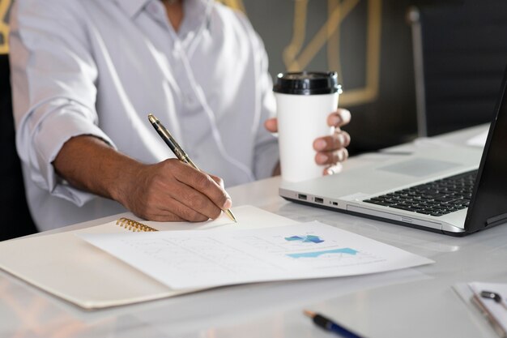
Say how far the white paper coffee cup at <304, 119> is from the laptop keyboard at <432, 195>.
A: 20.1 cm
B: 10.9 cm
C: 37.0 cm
A

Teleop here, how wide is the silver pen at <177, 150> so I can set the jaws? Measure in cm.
0.9 cm

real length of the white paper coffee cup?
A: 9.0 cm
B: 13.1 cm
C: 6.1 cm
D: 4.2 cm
B

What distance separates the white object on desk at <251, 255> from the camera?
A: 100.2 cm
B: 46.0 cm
A

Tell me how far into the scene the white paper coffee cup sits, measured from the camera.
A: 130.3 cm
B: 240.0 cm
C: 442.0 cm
A

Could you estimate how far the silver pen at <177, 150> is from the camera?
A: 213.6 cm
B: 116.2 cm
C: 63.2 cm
B

